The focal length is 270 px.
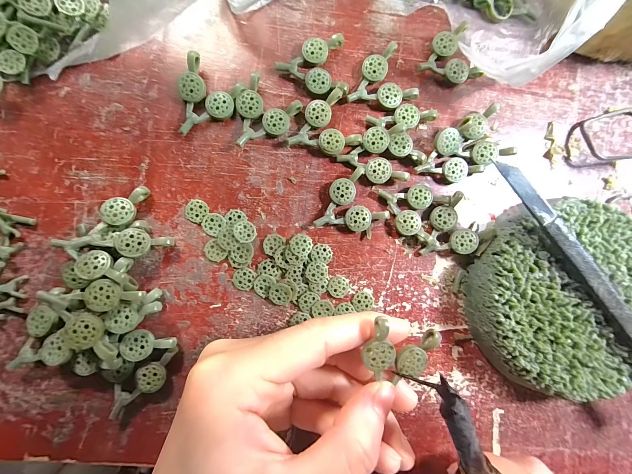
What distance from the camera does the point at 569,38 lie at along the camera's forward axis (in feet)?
0.384

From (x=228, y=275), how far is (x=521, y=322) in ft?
0.492

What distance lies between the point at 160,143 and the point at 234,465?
0.143m

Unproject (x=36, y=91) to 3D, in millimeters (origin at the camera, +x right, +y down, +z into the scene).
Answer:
(-140, -73, 134)

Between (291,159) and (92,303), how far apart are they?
114 millimetres

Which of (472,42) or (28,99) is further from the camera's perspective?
(472,42)

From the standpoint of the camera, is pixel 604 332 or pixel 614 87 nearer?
pixel 604 332

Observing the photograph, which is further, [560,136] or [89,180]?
[560,136]

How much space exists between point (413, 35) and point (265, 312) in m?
0.179

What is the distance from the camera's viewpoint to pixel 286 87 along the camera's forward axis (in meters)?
0.147

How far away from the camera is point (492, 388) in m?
0.153

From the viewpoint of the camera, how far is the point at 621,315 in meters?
0.129

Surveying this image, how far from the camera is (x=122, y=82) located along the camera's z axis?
0.139 meters

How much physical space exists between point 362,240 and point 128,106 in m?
0.141

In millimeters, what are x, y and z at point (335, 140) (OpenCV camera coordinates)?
(10, -52, 143)

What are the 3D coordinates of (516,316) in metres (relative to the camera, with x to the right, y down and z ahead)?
(0.099, 0.039, 0.133)

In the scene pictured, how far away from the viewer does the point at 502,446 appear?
6.03 inches

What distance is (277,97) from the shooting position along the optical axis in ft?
0.481

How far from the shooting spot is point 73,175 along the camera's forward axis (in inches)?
5.28

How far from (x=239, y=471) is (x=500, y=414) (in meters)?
0.150

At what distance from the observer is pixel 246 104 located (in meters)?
0.139
